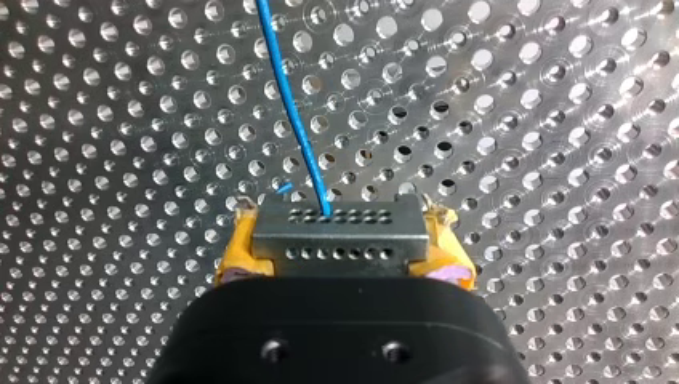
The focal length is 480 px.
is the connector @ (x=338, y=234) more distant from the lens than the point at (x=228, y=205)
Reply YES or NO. NO
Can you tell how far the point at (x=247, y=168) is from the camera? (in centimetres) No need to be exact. roughly 26 centimetres
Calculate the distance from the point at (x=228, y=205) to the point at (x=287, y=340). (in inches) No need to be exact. roughly 8 inches
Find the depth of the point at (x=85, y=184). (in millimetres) roughly 292 millimetres
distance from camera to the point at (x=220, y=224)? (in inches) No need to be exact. roughly 11 inches
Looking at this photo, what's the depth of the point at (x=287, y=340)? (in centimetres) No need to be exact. roughly 8 centimetres
